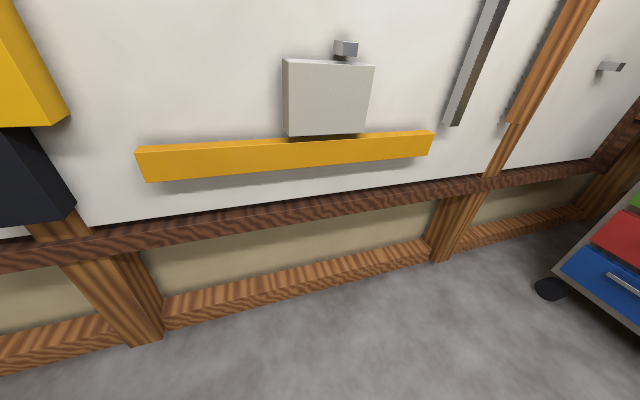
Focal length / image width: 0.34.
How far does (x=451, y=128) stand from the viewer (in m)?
0.879

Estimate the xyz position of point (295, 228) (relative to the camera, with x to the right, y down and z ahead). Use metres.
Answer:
(-0.120, 0.139, 1.154)

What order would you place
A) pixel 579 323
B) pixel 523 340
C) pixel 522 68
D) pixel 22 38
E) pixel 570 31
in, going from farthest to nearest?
pixel 579 323
pixel 523 340
pixel 522 68
pixel 570 31
pixel 22 38

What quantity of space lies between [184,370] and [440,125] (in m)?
1.397

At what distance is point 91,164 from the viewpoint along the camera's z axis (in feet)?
1.848

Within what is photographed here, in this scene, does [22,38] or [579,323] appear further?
[579,323]

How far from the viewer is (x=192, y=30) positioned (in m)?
0.488

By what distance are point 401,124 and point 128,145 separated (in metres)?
0.777

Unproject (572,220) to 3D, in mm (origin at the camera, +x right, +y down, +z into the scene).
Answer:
(2150, 175, 2013)

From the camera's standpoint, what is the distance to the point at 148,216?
0.683 meters

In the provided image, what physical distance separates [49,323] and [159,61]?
1243 millimetres

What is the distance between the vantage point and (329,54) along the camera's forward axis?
1.964ft

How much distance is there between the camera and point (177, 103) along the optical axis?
0.551 m

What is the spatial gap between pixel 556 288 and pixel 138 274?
2050mm

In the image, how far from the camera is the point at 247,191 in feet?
2.442

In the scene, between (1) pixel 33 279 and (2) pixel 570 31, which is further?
(1) pixel 33 279

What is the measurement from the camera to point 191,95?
551 mm

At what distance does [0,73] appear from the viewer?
38.1 centimetres

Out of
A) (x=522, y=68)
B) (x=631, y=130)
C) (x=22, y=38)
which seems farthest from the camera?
(x=631, y=130)

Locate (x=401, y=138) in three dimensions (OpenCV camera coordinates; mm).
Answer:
(259, -195, 751)

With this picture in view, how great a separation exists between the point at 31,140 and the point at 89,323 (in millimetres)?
888

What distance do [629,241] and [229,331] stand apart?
5.936 feet
